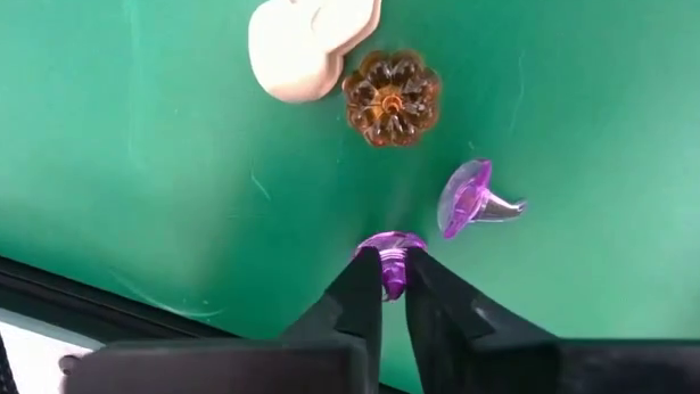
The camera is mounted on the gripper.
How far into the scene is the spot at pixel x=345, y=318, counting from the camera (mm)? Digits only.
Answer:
65
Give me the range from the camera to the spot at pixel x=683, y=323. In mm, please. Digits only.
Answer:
126
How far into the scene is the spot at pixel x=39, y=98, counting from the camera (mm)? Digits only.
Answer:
99
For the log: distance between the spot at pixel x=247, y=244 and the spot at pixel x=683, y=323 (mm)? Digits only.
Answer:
154
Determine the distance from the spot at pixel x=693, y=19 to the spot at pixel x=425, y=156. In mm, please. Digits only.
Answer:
71
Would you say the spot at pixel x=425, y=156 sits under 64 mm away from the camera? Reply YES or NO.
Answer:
NO
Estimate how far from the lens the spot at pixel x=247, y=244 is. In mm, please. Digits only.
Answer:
117
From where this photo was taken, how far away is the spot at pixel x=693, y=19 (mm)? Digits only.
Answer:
86
